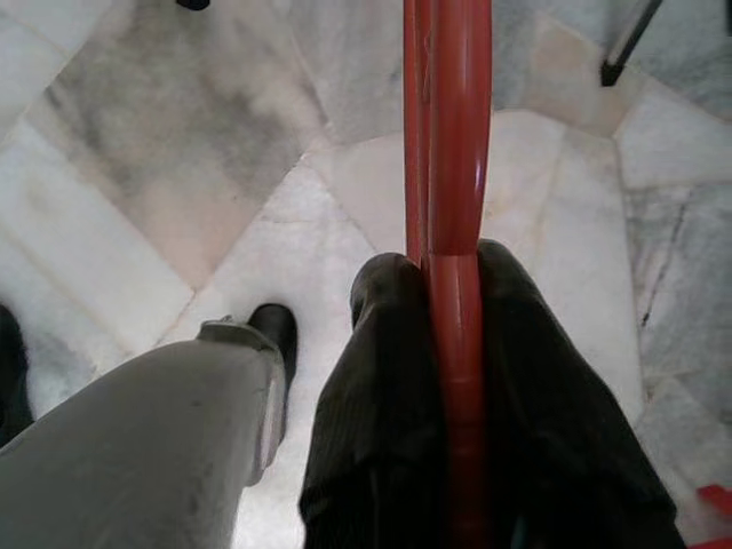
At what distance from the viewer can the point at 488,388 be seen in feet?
0.21

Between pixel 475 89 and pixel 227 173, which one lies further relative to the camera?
pixel 227 173

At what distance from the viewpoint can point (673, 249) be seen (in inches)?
27.71

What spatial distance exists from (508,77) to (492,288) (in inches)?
27.32

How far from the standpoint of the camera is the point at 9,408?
0.57 m

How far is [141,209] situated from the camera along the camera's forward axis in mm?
604

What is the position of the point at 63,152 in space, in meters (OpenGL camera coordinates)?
(-0.393, 0.152, -0.594)

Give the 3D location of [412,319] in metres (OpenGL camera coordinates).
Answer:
(0.007, -0.007, -0.068)

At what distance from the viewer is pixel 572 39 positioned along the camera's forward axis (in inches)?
27.26

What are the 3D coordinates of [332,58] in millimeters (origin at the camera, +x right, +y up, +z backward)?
(-48, 293, -638)

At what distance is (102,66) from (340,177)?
341 millimetres

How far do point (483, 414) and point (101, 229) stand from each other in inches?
25.54

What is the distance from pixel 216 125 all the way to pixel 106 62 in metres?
0.16

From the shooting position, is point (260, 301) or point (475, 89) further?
point (260, 301)

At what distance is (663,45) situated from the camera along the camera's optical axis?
71.4 centimetres

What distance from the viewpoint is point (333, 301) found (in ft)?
2.08

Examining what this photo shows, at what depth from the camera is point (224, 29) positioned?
619 mm

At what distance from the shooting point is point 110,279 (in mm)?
599

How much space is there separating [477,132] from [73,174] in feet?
2.19

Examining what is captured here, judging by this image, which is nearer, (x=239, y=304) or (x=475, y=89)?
(x=475, y=89)

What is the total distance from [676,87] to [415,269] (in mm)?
840
